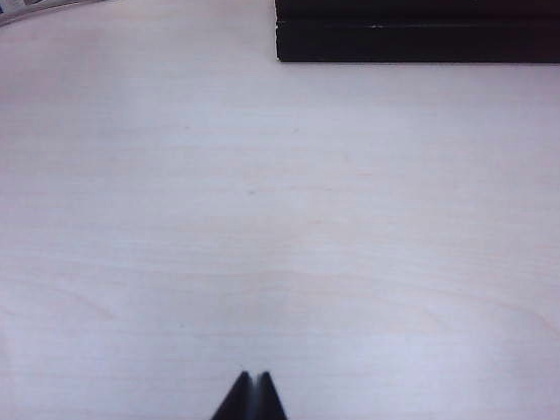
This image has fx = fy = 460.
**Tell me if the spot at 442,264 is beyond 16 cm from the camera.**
Yep.

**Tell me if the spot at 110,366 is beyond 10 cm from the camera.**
Yep.

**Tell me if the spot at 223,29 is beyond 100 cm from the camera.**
Nope.

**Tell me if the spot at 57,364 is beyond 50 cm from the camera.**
Nope.

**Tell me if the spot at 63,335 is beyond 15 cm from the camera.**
Yep.

